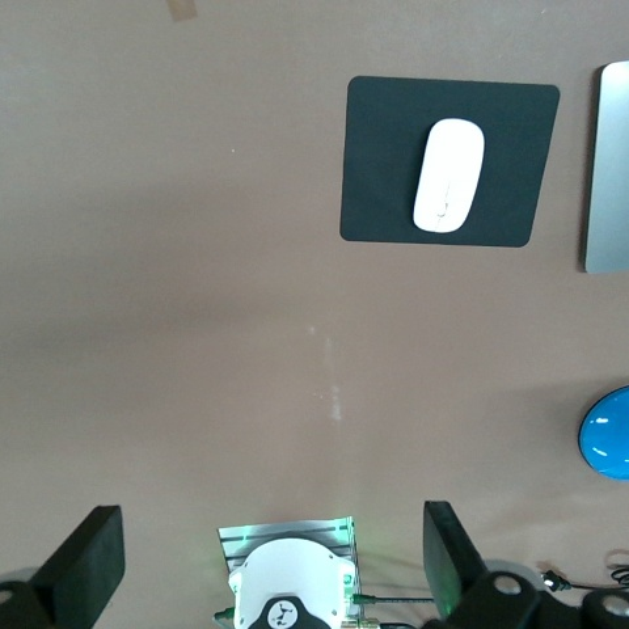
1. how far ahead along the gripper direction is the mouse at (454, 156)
Roughly 0.353 meters
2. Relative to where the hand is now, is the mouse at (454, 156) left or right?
Right
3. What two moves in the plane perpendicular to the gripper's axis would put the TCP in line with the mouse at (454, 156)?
0.153 meters to the right, then 0.193 meters up
